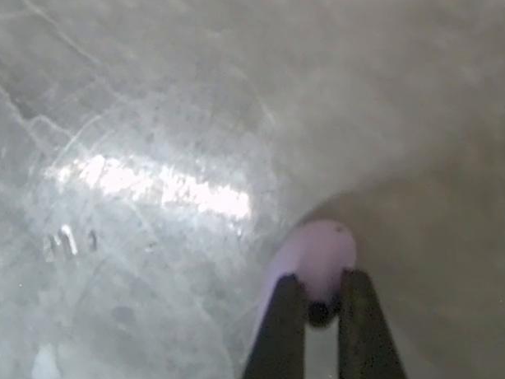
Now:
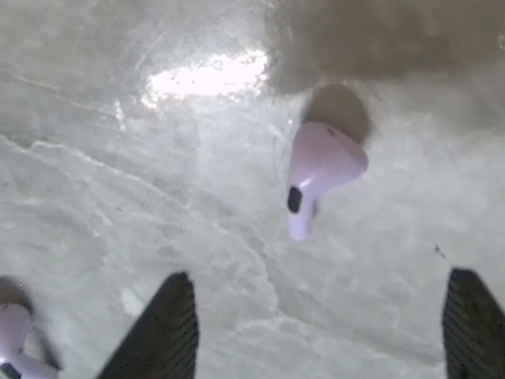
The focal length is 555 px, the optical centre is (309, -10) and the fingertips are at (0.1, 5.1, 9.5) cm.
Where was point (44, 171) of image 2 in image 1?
[29, 155]
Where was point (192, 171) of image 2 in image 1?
[203, 224]
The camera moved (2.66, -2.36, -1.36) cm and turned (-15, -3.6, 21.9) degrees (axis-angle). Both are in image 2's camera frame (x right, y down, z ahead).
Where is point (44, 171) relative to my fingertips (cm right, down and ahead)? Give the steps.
In image 1: (29, 155)
Lens distortion: small
Without the rotation = (29, 155) rotated by (15, 3.6, -21.9) degrees = (134, 83)
Disparity in x = 134 − 44 = 90 px
Pixels from centre = 134 − 309 = -175 px
Depth = (focal length × move right − pixels from centre × move ahead) ÷ disparity = (555 × 2.66 − (-175) × (-1.36)) ÷ 90 = (1476.3 − 238) ÷ 90 = 1238.3 ÷ 90 = 13.8 cm
Right of the camera ≈ -6.6 cm
Down from the camera ≈ 4.2 cm
Offset = (right, down, depth) − fingertips = (-6.6, 4.2, 13.8) − (0.1, 5.1, 9.5) = (-6.7, -0.9, 4.3) cm
Would closing now pinch that exact spot? no
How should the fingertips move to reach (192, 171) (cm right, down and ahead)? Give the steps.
In image 1: (203, 224)
Lens distortion: small
Without the rotation = (203, 224) rotated by (15, 3.6, -21.9) degrees = (306, 83)
Disparity in x = 306 − 192 = 114 px
Pixels from centre = 306 − 309 = -3 px
Depth = (focal length × move right − pixels from centre × move ahead) ÷ disparity = (555 × 2.66 − (-3) × (-1.36)) ÷ 114 = (1476.3 − 4.08) ÷ 114 = 1472.22 ÷ 114 = 12.9 cm
Right of the camera ≈ -2.7 cm
Down from the camera ≈ 4.0 cm
Offset = (right, down, depth) − fingertips = (-2.7, 4.0, 12.9) − (0.1, 5.1, 9.5) = (-2.8, -1.1, 3.4) cm
Would closing now pinch that exact spot? no
